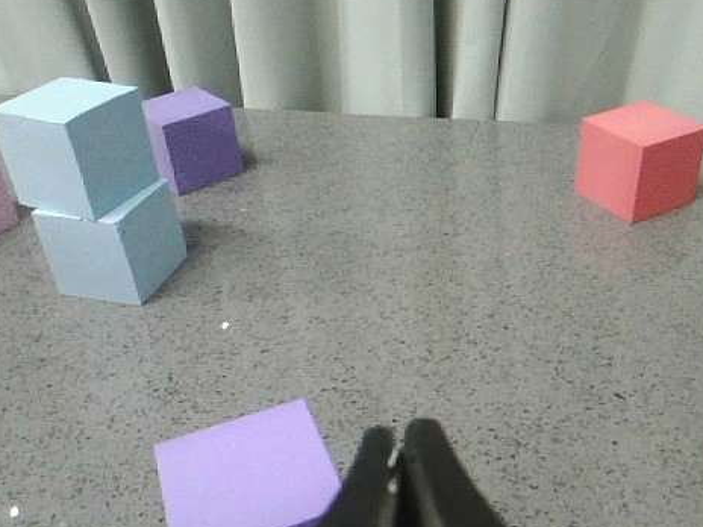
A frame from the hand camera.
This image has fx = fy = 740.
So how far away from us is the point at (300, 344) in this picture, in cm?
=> Maybe 43.8 centimeters.
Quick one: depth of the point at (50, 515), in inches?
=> Close to 13.7 inches.
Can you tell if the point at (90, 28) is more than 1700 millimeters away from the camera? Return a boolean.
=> False
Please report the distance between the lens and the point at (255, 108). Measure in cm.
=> Maybe 75.8 centimeters.
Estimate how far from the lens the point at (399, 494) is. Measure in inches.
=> It's about 3.7 inches away.
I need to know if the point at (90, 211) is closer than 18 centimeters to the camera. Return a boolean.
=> False
